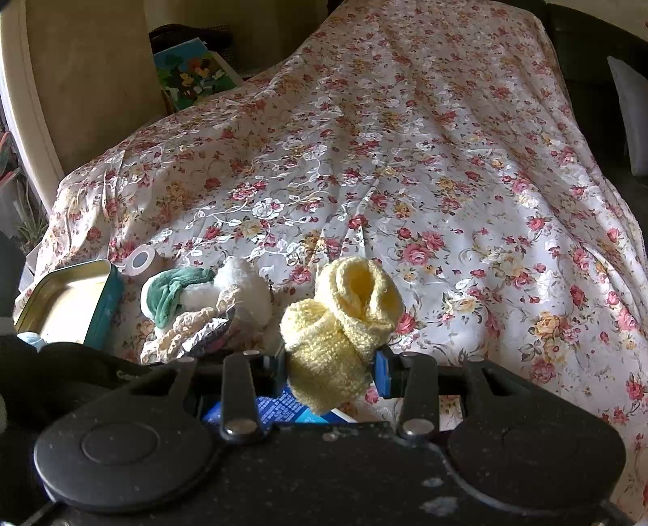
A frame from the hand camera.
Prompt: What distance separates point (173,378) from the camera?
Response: 7.6 cm

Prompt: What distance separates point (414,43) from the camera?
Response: 62.2 cm

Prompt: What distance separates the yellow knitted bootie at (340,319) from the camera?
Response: 11.4 cm

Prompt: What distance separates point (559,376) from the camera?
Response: 17.9 cm

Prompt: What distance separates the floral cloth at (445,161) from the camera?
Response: 41.1 cm

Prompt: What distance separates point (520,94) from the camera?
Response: 50.7 cm

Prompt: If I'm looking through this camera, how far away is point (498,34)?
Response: 55.2 cm

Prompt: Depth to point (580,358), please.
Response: 18.1 cm

